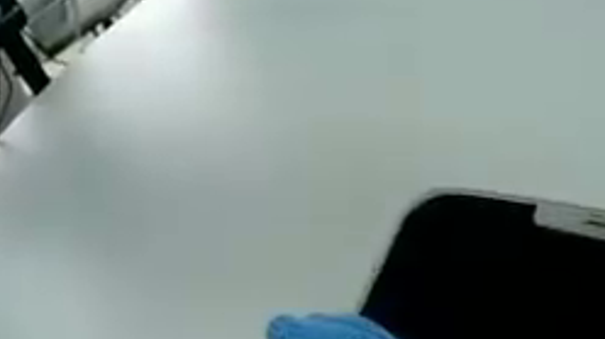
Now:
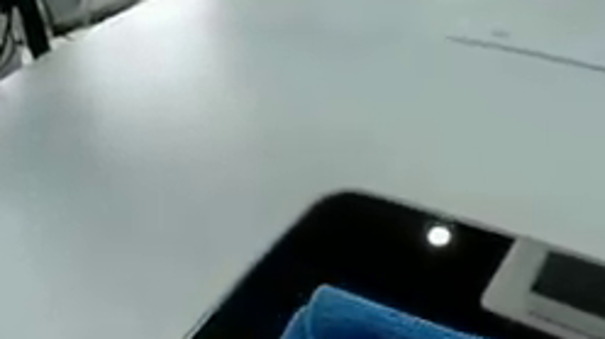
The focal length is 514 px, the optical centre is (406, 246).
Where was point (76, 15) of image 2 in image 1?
[66, 31]
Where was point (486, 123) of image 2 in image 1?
[548, 74]
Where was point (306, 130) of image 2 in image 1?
[353, 120]
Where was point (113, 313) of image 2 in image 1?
out of view
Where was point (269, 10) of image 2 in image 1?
out of view
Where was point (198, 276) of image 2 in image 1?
hidden
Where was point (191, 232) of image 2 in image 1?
[260, 272]
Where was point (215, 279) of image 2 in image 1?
hidden
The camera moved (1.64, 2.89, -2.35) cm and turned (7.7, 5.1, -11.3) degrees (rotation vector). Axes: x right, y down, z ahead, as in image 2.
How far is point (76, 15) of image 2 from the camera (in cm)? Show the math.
Same point in image 1: (66, 31)
Lens distortion: too large to triangulate
Estimated depth ≈ 200.2 cm
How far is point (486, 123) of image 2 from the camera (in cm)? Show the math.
Same point in image 1: (548, 74)
Lens distortion: too large to triangulate
Estimated depth ≈ 27.6 cm
